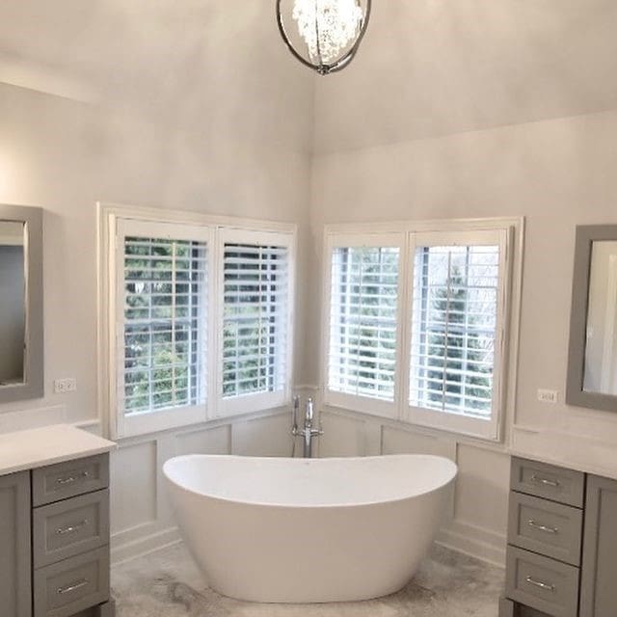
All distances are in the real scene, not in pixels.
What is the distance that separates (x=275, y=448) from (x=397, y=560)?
1524mm

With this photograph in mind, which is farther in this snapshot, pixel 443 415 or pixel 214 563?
pixel 443 415

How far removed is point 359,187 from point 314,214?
1.43ft

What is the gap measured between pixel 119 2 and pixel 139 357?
6.02 ft

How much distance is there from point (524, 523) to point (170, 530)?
211cm

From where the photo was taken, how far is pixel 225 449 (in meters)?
4.13

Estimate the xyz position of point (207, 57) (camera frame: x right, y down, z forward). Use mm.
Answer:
(-547, -1365, 3330)

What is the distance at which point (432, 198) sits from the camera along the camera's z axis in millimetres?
3900

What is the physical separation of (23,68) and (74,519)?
214 centimetres

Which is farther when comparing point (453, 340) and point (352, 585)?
point (453, 340)

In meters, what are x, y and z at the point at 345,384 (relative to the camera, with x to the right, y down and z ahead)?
(0.27, 0.54, 4.40)

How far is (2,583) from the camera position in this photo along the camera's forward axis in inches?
100

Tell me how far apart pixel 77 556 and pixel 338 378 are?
218 centimetres

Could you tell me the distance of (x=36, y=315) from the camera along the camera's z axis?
312cm

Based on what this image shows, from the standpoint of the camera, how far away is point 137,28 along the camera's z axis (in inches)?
118

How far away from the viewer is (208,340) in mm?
3863

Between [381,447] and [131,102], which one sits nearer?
[131,102]

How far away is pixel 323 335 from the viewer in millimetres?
4488

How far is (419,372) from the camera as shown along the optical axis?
396cm

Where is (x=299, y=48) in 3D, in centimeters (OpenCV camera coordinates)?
(-5, -149, 351)

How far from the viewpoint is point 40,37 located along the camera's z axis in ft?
9.29
